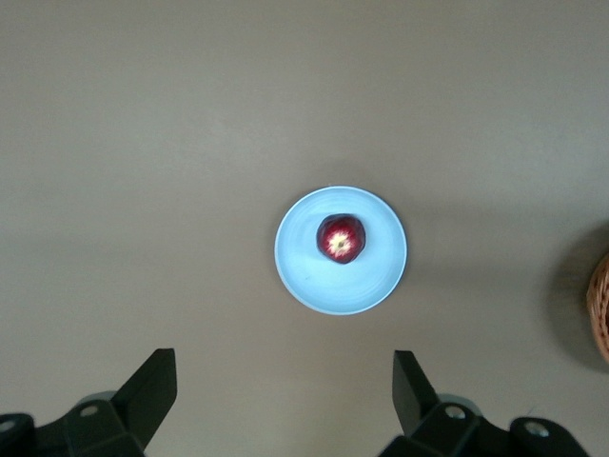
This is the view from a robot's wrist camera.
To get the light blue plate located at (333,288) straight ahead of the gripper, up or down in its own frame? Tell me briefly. It's down.
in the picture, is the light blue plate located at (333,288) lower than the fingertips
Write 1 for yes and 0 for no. 0.
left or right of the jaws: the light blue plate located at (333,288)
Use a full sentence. Compared with the jaws, the light blue plate located at (333,288) is off to the right.
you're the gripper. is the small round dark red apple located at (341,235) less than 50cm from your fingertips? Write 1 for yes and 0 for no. 1
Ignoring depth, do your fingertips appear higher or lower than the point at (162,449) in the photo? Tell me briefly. In the photo, the fingertips appear higher than the point at (162,449).
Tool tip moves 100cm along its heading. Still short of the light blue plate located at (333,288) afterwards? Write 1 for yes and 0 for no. 0
